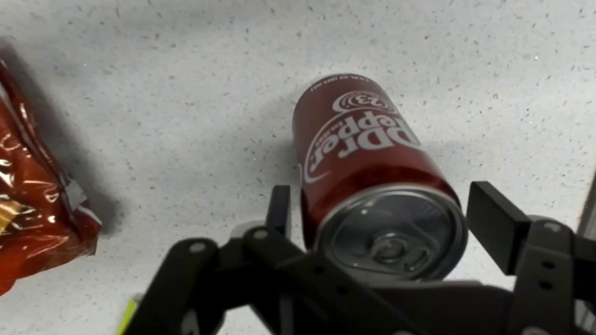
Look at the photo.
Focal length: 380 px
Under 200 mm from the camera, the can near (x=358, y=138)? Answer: Yes.
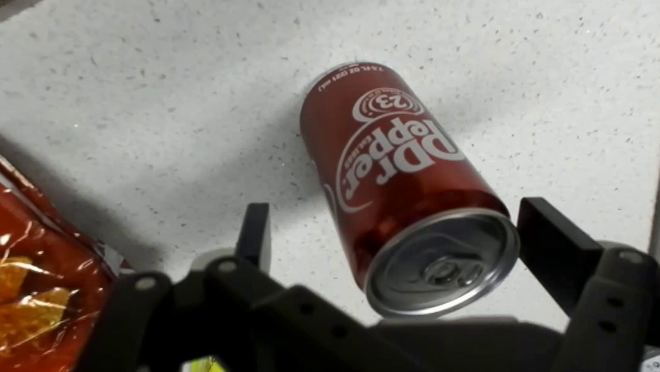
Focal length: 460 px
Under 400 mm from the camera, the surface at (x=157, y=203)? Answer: Yes.
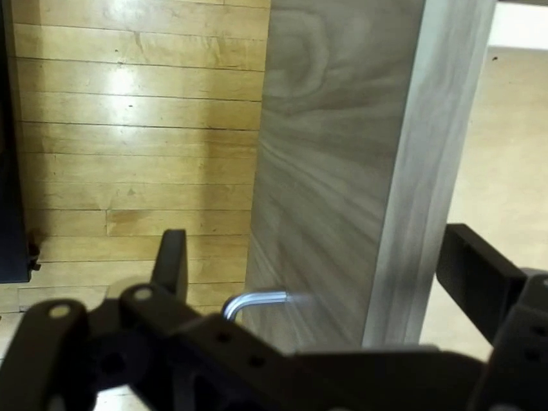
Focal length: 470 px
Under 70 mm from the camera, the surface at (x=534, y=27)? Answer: No.
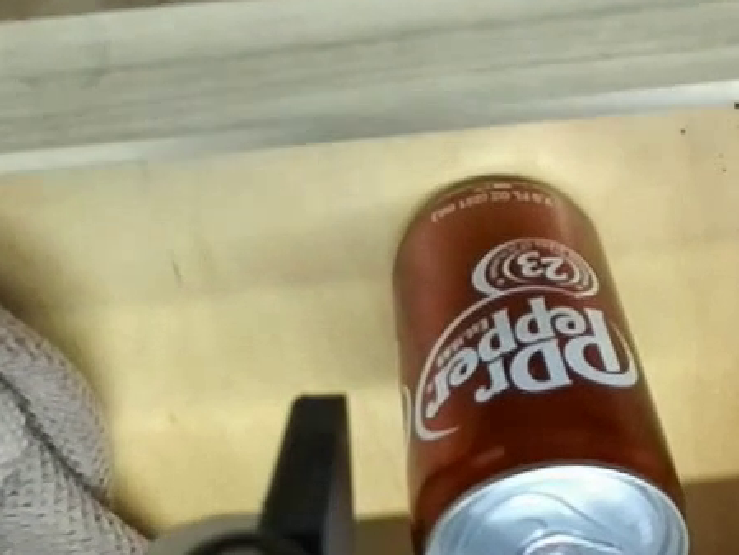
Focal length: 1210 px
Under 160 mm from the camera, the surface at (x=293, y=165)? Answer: No.
